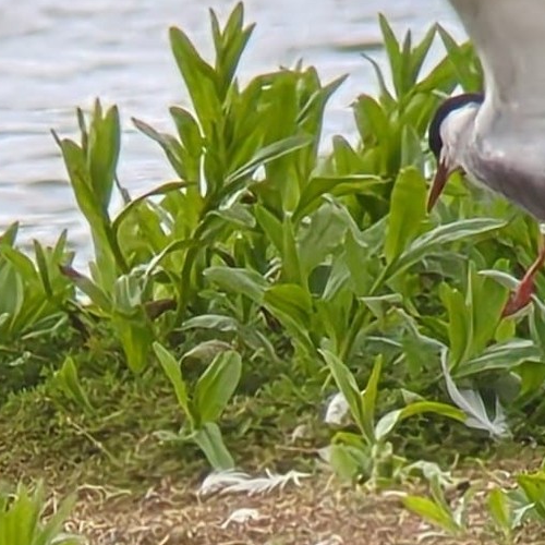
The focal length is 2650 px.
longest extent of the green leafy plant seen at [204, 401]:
0.09 m
